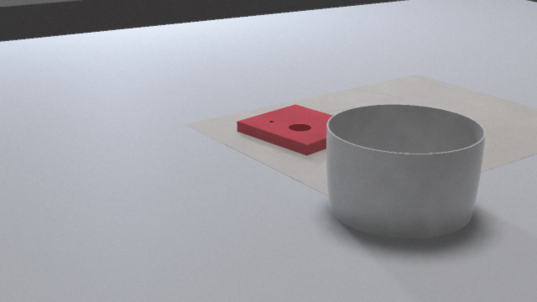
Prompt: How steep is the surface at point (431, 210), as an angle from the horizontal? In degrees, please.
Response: 85°

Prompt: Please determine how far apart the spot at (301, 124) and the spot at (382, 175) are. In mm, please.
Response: 230 mm

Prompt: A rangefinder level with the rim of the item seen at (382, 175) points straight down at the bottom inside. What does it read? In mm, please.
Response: 60 mm

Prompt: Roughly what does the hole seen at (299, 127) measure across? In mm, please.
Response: 22 mm

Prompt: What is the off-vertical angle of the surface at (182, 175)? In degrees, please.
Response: 90°

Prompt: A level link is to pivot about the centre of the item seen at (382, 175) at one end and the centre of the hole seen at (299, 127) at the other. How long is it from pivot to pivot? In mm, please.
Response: 174 mm

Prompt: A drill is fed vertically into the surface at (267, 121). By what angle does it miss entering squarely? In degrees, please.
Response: 1°

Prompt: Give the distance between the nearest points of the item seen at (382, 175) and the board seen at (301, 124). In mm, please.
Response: 74 mm

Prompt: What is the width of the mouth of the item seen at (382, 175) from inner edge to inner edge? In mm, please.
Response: 112 mm

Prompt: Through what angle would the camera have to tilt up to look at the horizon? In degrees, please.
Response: 20°

